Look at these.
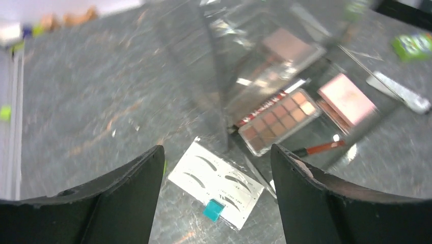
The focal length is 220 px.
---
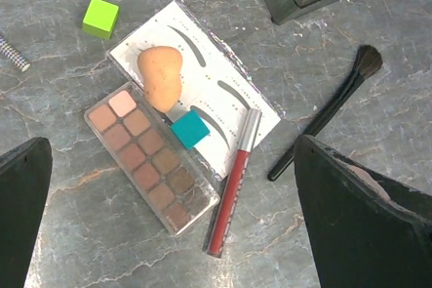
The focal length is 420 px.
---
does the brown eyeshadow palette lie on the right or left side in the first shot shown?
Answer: right
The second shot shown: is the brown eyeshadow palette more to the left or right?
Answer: left
